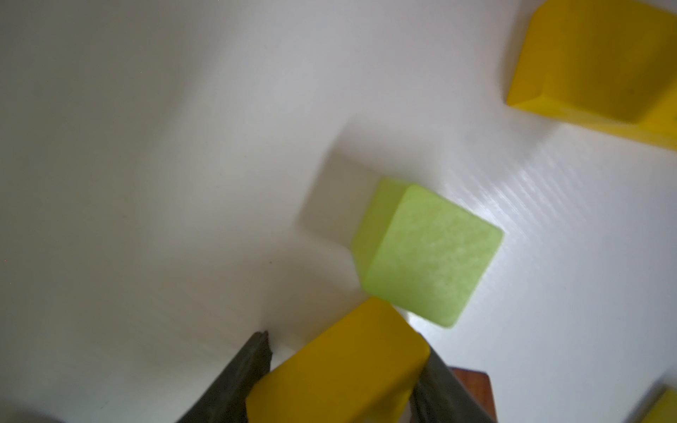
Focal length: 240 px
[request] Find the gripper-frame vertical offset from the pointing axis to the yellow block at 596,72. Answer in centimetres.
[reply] up 9.0 centimetres
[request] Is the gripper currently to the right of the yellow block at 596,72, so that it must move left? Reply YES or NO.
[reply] NO
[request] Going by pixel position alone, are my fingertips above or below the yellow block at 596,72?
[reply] below
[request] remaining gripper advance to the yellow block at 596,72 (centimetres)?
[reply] 1.0 centimetres
